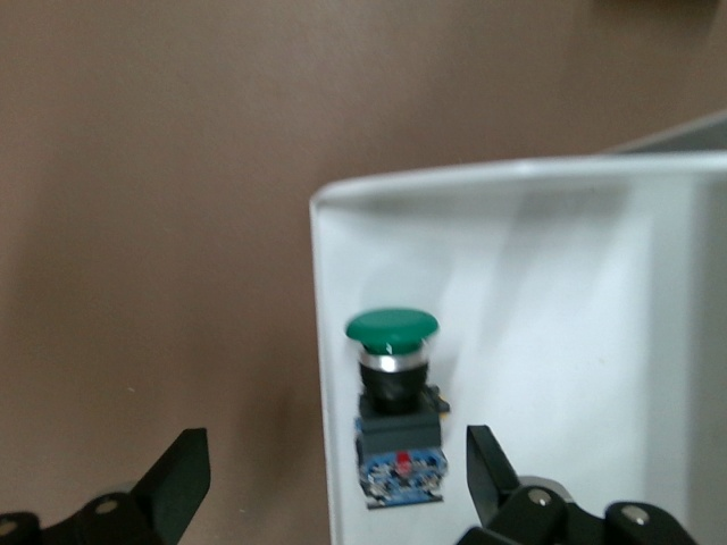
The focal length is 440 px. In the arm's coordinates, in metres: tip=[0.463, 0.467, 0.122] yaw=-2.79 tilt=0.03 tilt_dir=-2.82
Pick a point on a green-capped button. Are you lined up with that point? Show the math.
Green-capped button: pixel (392, 332)
Going straight down, the gripper lands at: (341, 348)
Gap right in the picture ≈ 0.027 m
Gap up in the picture ≈ 0.023 m
Picture right, in the arm's axes = (cos(yaw), sin(yaw)) = (cos(-2.79), sin(-2.79)) = (-0.939, -0.344)
Picture up, in the arm's axes = (-sin(yaw), cos(yaw)) = (0.344, -0.939)
Move = gap right × picture right + gap up × picture up = 0.027 × (-0.939, -0.344) + 0.023 × (0.344, -0.939) = (-0.017, -0.031) m
New position = tip + move = (0.463, 0.467) + (-0.017, -0.031) = (0.446, 0.436) m
Length of the move = √((-0.017)² + (-0.031)²) = 0.035 m
Lined up (within 0.02 m)? 0.035 ≥ 0.02, so no
